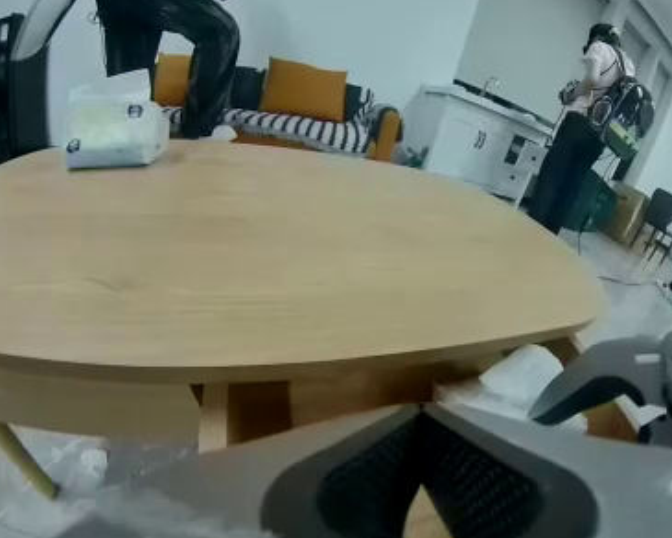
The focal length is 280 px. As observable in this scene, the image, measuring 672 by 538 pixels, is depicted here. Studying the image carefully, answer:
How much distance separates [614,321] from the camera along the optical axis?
98.4cm

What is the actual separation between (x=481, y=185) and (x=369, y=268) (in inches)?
79.44

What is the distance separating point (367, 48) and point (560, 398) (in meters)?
2.207

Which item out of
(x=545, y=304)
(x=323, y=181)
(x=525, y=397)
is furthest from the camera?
(x=323, y=181)

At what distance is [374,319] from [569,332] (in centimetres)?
17.9

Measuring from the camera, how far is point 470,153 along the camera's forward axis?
167.8 cm

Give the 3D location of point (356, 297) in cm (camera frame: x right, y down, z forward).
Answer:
(1.3, 1.9, 18.9)

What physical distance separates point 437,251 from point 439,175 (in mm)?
385

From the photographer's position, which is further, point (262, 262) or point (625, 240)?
point (625, 240)

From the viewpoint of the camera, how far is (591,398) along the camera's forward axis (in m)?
0.119

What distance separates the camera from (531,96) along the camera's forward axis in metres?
1.897

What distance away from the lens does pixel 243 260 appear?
0.684 feet

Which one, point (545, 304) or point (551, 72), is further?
point (551, 72)

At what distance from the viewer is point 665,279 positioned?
1.506m

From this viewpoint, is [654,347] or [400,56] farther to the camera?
[400,56]

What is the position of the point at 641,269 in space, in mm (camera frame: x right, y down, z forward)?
(2774, 26, 1591)

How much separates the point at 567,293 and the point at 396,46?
213.9 centimetres

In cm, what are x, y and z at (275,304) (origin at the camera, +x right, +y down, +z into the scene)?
(-3.8, 2.2, 17.5)

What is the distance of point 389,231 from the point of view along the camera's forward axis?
282 millimetres

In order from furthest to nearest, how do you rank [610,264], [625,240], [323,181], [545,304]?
[625,240]
[610,264]
[323,181]
[545,304]

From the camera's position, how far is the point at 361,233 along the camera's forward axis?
27.1cm

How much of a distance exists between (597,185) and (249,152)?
2696 mm

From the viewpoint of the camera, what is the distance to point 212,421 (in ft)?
0.486
